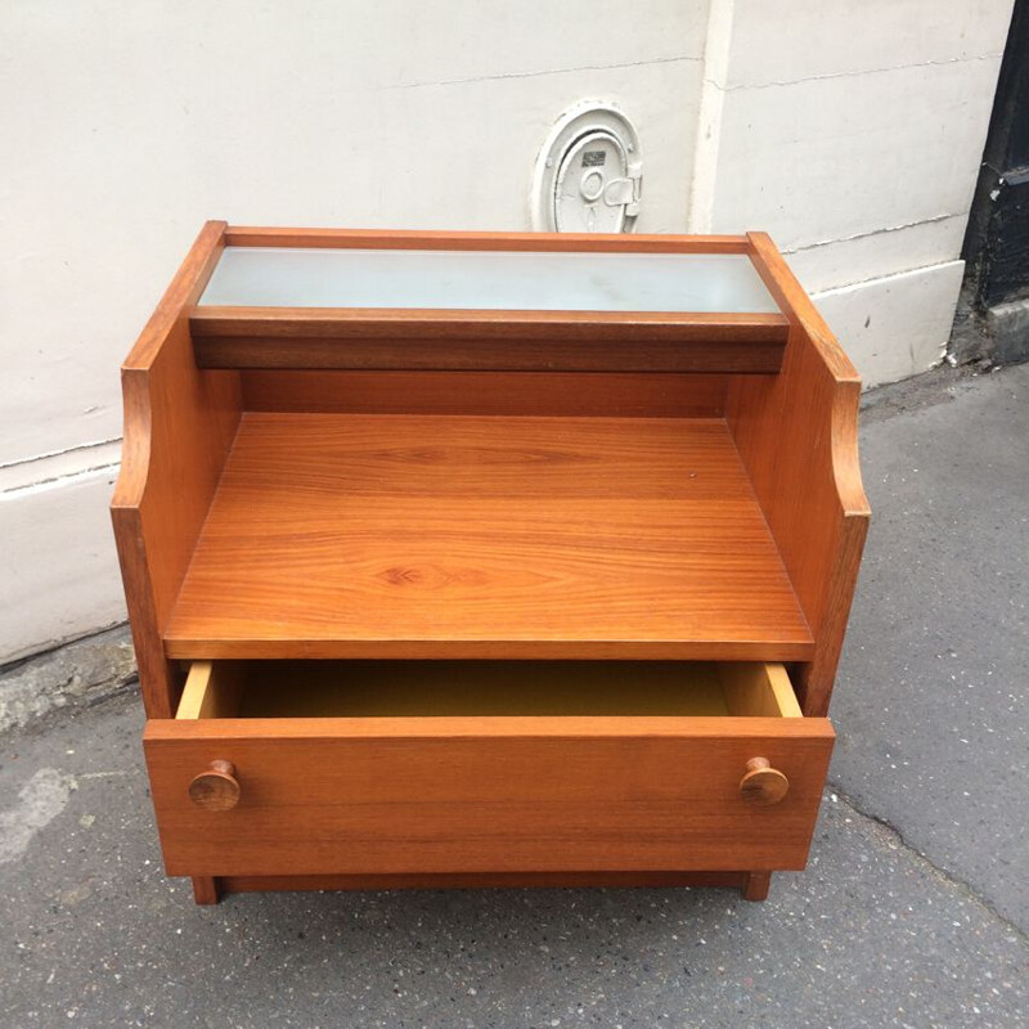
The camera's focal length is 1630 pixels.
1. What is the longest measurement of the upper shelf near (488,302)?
1.5 feet
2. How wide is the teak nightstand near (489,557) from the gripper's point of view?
1.6 feet
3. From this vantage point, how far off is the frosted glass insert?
4.3 feet
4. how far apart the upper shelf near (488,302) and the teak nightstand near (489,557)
0.7 feet
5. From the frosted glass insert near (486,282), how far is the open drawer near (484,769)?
1.4 feet
